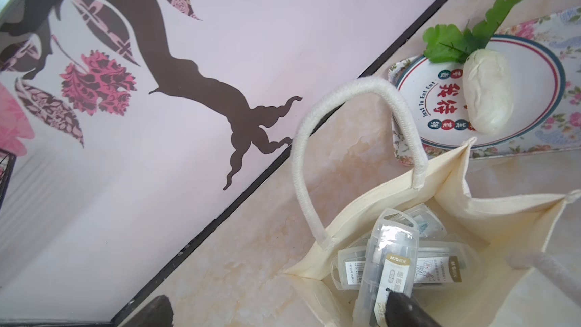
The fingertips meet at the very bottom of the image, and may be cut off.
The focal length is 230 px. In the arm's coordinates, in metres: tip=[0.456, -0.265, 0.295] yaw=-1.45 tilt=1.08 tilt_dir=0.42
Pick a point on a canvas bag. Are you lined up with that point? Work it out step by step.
Canvas bag: at (432, 184)
Spot straight below the gripper: (365, 319)
Gap right in the picture ≈ 0.098 m
Gap up in the picture ≈ 0.117 m
Picture right, in the arm's axes = (cos(yaw), sin(yaw)) = (cos(-1.45), sin(-1.45)) = (0.121, -0.993)
Picture up, in the arm's axes = (-sin(yaw), cos(yaw)) = (0.993, 0.121)
Move = gap right × picture right + gap up × picture up = 0.098 × (0.121, -0.993) + 0.117 × (0.993, 0.121) = (0.128, -0.083) m
Target = tip + move = (0.456, -0.265) + (0.128, -0.083) = (0.584, -0.348) m
Distance to move = √(0.128² + (-0.083)²) = 0.153 m
Lined up (within 0.02 m)? 0.153 ≥ 0.02, so no
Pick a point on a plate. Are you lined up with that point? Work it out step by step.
Plate: at (429, 84)
Spot straight below the gripper: (365, 319)
Gap right in the picture ≈ 0.162 m
Gap up in the picture ≈ 0.327 m
Picture right, in the arm's axes = (cos(yaw), sin(yaw)) = (cos(-1.45), sin(-1.45)) = (0.121, -0.993)
Picture up, in the arm's axes = (-sin(yaw), cos(yaw)) = (0.993, 0.121)
Move = gap right × picture right + gap up × picture up = 0.162 × (0.121, -0.993) + 0.327 × (0.993, 0.121) = (0.344, -0.121) m
Target = tip + move = (0.456, -0.265) + (0.344, -0.121) = (0.800, -0.386) m
Distance to move = √(0.344² + (-0.121)²) = 0.365 m
Lined up (within 0.02 m)? 0.365 ≥ 0.02, so no
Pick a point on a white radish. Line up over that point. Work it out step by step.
White radish: at (488, 93)
Spot straight below the gripper: (365, 319)
Gap right in the picture ≈ 0.203 m
Gap up in the picture ≈ 0.241 m
Picture right, in the arm's axes = (cos(yaw), sin(yaw)) = (cos(-1.45), sin(-1.45)) = (0.121, -0.993)
Picture up, in the arm's axes = (-sin(yaw), cos(yaw)) = (0.993, 0.121)
Move = gap right × picture right + gap up × picture up = 0.203 × (0.121, -0.993) + 0.241 × (0.993, 0.121) = (0.264, -0.172) m
Target = tip + move = (0.456, -0.265) + (0.264, -0.172) = (0.720, -0.437) m
Distance to move = √(0.264² + (-0.172)²) = 0.315 m
Already lined up (within 0.02 m)? 0.315 ≥ 0.02, so no
